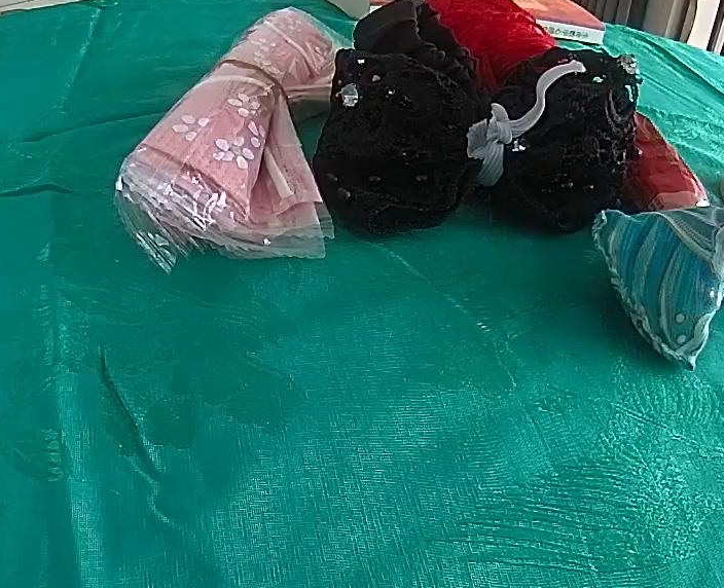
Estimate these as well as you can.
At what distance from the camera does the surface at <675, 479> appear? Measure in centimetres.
14.4
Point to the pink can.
Not in view
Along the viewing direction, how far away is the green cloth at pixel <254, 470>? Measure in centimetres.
13.0
